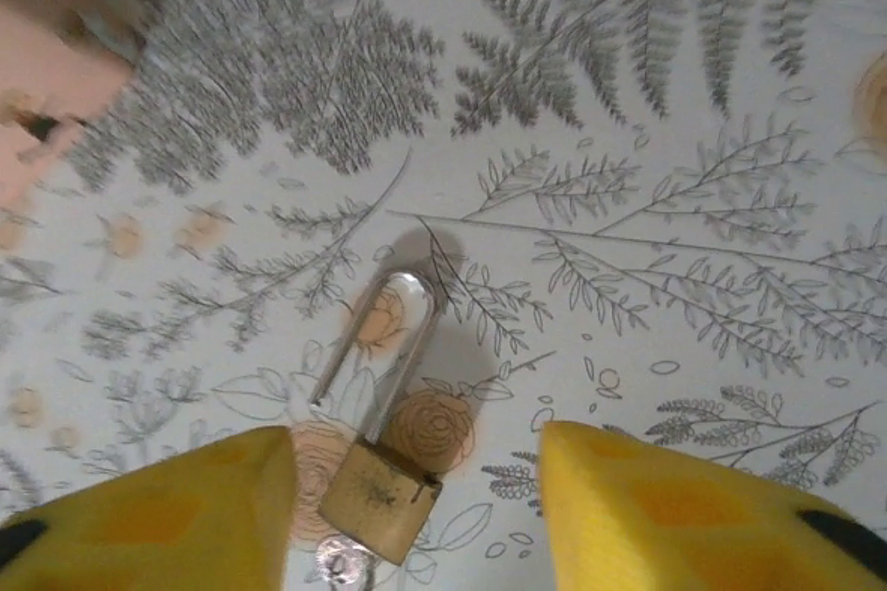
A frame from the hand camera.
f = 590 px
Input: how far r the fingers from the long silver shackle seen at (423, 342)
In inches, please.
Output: 3.6
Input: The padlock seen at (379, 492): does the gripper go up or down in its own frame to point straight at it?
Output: down
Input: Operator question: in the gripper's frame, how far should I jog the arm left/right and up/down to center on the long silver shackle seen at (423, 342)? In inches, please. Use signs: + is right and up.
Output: (0.1, -1.5)
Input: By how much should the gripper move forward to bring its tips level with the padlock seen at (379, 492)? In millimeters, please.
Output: 54
